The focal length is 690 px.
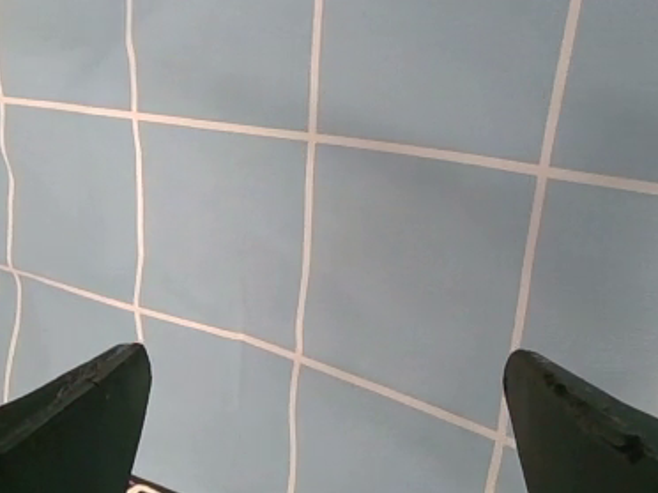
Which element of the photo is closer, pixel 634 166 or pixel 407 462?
pixel 634 166

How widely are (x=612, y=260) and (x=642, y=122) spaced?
0.128ft

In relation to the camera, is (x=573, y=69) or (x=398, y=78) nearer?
(x=573, y=69)

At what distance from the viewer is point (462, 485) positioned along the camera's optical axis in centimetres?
23.6

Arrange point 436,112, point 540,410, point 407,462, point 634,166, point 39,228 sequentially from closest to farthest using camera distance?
point 540,410 → point 634,166 → point 436,112 → point 407,462 → point 39,228

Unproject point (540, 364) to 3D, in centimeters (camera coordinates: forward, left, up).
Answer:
(13.2, -4.1, -2.3)

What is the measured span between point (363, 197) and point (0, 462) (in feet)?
0.543

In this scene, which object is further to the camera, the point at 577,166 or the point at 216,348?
the point at 216,348

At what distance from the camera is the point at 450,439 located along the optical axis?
23.5 centimetres

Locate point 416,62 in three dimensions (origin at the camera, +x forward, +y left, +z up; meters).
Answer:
(0.215, -0.027, 0.057)

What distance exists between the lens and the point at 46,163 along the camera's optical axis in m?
0.312

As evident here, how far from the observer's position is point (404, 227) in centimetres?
22.8

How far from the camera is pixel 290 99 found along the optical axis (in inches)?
9.47

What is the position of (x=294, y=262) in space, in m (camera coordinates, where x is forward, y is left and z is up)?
(0.254, 0.013, -0.006)

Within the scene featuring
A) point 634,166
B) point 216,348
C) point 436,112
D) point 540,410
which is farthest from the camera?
point 216,348

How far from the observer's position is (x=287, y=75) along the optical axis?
239 millimetres

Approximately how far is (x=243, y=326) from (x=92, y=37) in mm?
131

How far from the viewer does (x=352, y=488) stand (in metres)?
0.259

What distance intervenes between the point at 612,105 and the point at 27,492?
0.171 metres

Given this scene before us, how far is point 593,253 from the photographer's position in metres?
0.198

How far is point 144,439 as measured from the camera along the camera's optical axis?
321mm

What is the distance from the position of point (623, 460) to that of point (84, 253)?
26.8 centimetres

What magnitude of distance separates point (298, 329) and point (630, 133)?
0.438 ft
